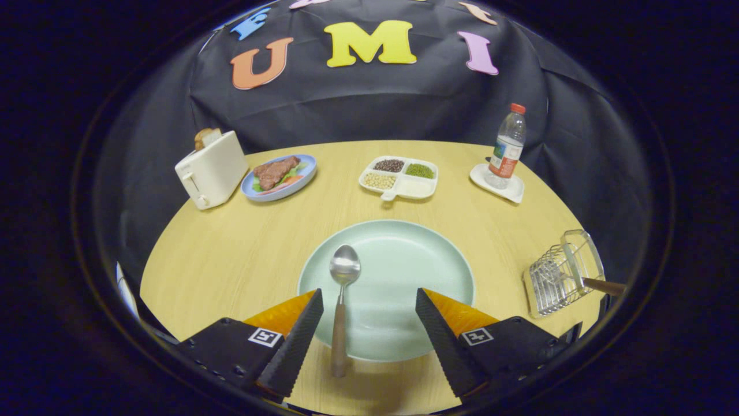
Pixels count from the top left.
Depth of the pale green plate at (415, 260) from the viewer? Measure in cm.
It's about 23.5 centimeters away.
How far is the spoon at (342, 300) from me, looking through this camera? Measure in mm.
It's 177 millimeters away.
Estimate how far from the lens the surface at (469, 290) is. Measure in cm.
It's about 17.6 centimeters away.
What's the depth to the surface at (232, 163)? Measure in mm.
Roughly 367 millimeters from the viewpoint.
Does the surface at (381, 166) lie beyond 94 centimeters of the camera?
No
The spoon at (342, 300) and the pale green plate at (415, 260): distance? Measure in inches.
Close to 4.4 inches.
